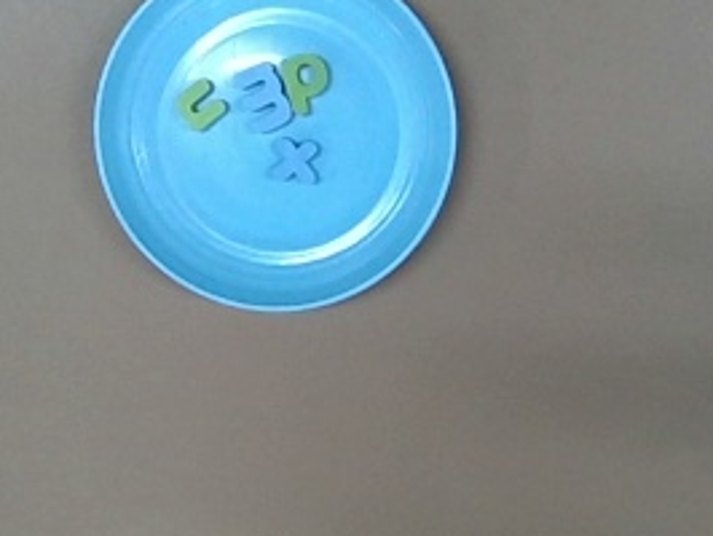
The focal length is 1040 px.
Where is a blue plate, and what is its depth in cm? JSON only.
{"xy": [274, 127], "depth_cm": 58.4}
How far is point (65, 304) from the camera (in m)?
0.617
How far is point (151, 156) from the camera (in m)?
0.590
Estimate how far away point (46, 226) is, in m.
0.610
